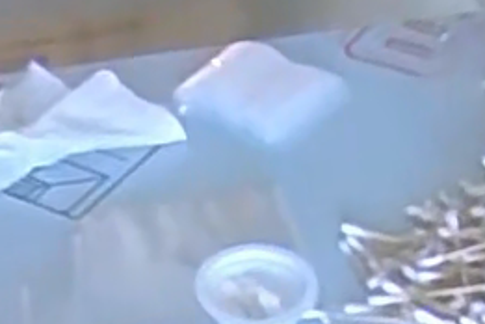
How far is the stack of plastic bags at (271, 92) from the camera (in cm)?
65.9
